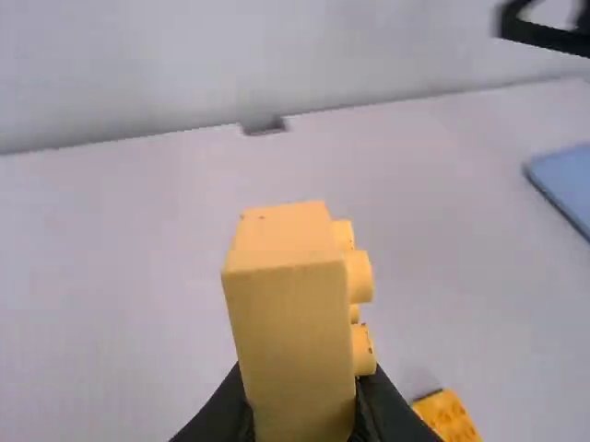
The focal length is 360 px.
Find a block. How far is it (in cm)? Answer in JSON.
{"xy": [289, 278], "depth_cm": 5.3}
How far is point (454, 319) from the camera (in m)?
0.388
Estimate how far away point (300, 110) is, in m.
0.568
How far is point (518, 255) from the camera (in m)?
0.463
